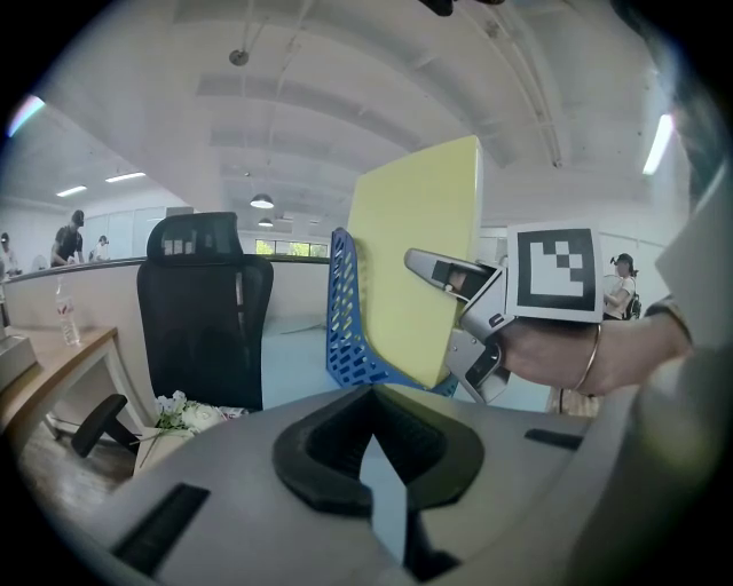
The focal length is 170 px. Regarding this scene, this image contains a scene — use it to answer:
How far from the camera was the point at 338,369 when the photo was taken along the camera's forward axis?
13.03 inches

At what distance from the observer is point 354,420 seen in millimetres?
84

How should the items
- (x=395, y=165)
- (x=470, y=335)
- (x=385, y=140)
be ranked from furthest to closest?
(x=385, y=140), (x=395, y=165), (x=470, y=335)

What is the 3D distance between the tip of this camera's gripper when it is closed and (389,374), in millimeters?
125

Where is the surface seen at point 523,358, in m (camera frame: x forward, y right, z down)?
(0.115, 0.133, 0.055)

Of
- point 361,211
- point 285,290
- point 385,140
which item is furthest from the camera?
point 385,140

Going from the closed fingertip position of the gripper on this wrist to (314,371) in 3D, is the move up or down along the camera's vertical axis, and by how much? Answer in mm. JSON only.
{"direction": "down", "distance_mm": 126}

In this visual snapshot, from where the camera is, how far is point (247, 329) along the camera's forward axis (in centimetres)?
47.4

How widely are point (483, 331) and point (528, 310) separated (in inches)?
1.46

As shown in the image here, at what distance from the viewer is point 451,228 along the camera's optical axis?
0.572 feet

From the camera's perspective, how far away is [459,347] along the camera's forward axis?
151 millimetres

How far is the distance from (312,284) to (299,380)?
46.1cm

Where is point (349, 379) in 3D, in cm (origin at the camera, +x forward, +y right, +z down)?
(30.2, -3.7, 15.7)

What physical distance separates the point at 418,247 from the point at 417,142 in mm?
4041

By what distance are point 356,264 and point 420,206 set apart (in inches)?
4.90

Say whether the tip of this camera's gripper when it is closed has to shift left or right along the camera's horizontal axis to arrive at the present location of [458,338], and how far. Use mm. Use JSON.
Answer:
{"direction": "right", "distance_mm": 77}

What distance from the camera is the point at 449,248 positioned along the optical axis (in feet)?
0.578

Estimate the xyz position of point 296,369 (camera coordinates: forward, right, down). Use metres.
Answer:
(0.375, -0.175, 0.176)

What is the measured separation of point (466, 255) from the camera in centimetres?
16.3

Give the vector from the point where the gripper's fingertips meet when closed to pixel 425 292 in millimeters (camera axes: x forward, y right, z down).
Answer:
(86, 57, -57)

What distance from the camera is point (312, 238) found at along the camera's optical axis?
5.936 metres

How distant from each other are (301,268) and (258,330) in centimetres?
30.8

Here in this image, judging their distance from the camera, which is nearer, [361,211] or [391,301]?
[391,301]

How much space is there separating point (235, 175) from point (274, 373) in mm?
5239

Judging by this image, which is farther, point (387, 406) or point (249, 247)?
point (249, 247)

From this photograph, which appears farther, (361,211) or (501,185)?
(501,185)

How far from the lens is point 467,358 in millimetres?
143
